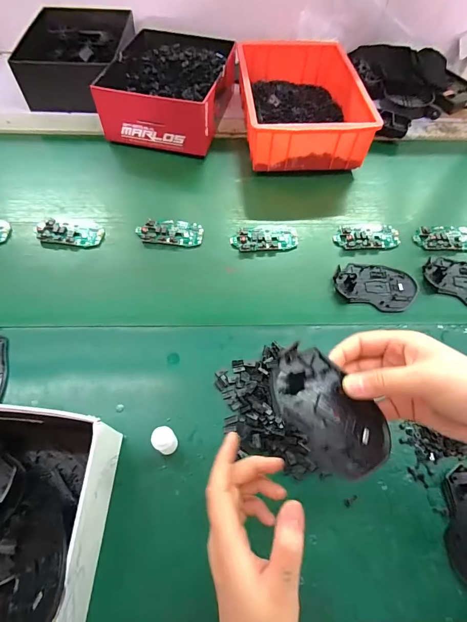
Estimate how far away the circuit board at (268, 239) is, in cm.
51.7
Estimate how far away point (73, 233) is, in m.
0.51
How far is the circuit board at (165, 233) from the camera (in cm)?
51.7
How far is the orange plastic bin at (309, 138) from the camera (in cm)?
62.2
